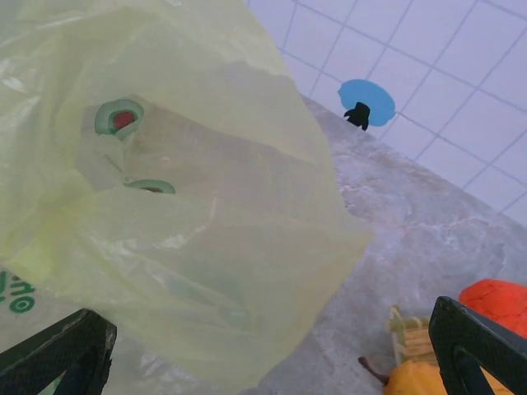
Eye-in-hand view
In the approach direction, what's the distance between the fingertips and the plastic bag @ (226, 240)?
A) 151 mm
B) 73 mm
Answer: A
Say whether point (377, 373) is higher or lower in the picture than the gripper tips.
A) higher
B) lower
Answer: B
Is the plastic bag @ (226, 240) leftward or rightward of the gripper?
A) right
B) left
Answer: B
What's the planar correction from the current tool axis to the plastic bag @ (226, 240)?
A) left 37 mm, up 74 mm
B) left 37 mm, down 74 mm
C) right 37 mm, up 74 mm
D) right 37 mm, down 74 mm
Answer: B
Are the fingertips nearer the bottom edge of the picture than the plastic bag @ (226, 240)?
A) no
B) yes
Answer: B
